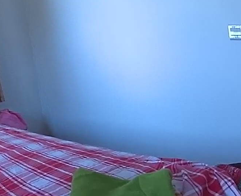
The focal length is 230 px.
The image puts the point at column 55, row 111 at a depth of 2.30m.
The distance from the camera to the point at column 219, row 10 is 1.19m.
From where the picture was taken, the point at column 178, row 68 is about 1.42m away.
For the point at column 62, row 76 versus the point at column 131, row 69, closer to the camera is the point at column 131, row 69.
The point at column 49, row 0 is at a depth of 2.08m.
